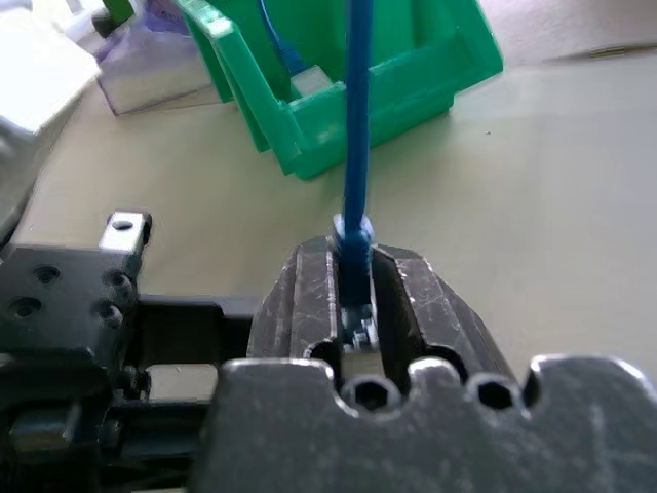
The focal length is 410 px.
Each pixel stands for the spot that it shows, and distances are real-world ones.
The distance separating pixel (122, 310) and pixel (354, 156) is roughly 6.3 cm.
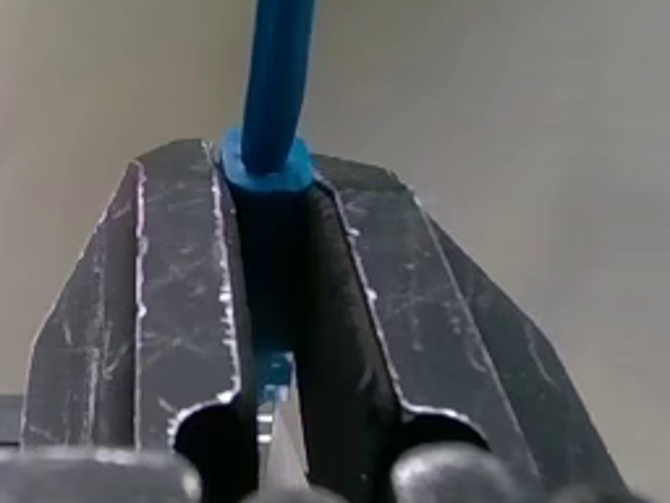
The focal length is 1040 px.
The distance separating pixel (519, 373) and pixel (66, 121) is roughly 16.5 cm.
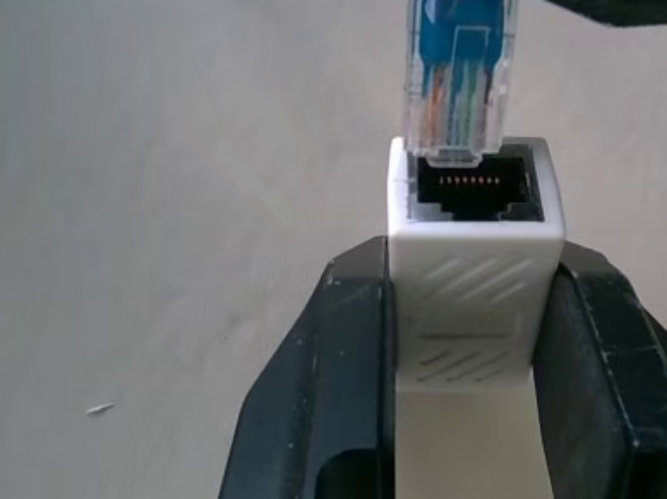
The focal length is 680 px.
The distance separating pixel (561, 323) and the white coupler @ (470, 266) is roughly 1.3 cm.
